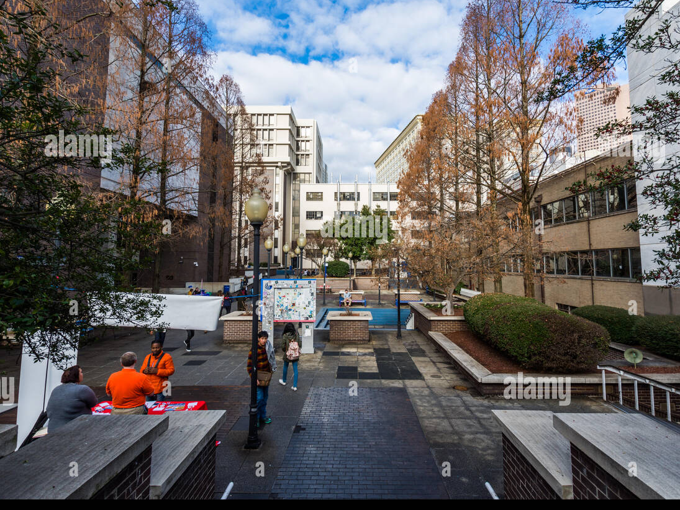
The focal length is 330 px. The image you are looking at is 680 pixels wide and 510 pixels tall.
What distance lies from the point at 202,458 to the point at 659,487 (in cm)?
423

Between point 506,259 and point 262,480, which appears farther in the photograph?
point 506,259

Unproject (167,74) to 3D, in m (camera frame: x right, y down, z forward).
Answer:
(-7.12, -7.47, 14.00)

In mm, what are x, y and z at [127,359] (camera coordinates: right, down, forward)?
(-3481, 1724, 5556)

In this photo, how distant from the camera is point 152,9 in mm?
13695

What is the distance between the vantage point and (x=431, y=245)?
1520 centimetres

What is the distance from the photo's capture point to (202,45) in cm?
1447

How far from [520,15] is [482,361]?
14455mm

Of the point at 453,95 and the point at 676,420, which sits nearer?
the point at 676,420

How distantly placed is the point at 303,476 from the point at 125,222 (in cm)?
469

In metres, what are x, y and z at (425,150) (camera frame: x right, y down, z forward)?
(5.17, -6.30, 19.54)

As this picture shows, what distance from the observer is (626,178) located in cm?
521

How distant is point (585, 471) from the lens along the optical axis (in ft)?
8.83

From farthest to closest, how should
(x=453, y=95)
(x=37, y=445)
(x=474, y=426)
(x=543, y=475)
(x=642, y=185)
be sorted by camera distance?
(x=453, y=95) → (x=642, y=185) → (x=474, y=426) → (x=543, y=475) → (x=37, y=445)

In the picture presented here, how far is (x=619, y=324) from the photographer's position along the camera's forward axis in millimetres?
11559

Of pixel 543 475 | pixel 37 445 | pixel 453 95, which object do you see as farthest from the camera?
pixel 453 95

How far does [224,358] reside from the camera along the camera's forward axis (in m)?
12.3

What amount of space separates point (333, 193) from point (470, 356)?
5367 centimetres

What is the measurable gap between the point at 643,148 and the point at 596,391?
19.6 feet

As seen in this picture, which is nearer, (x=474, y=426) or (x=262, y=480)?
(x=262, y=480)

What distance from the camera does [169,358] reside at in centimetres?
696

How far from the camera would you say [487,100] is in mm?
14343

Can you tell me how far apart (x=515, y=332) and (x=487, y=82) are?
11.7 meters
